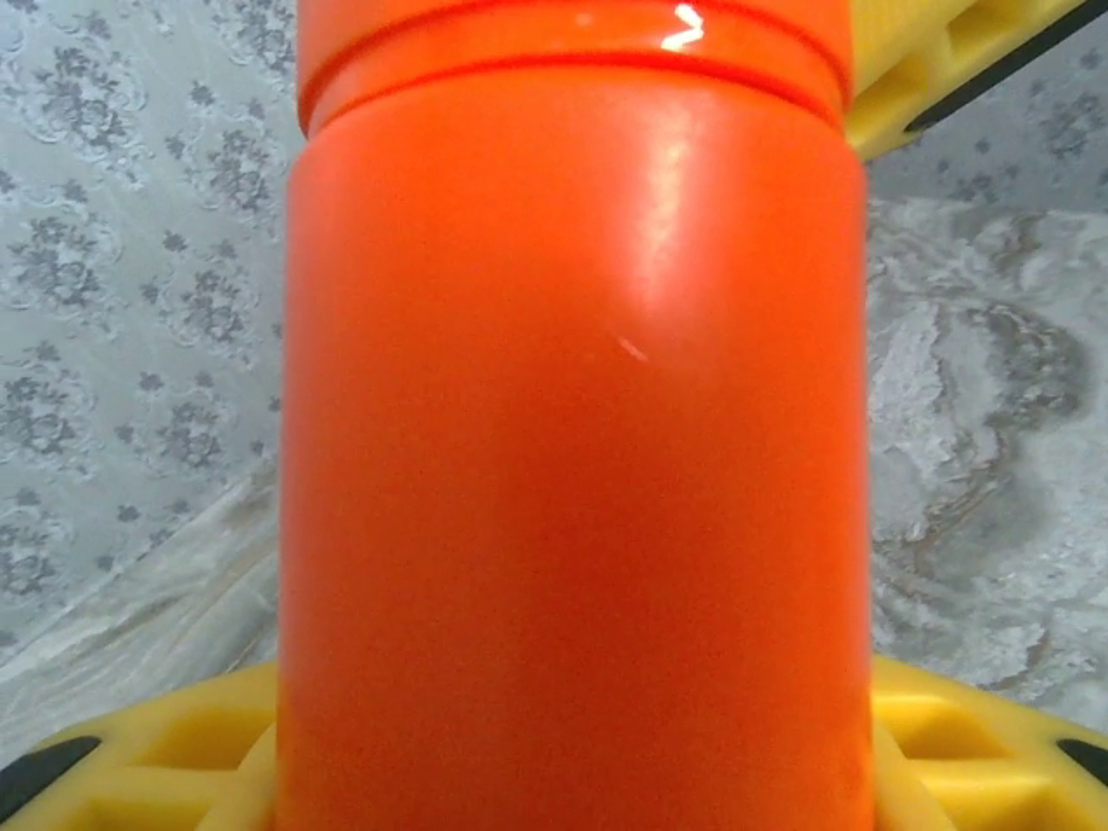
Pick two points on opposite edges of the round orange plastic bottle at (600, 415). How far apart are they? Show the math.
Actual span ≈ 4.8 cm
Edge pixels: (284, 415), (863, 415)
Span in pixels = 863 - 284 = 579 px
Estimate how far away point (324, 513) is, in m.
0.053
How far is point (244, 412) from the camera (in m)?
0.468
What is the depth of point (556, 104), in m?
0.047
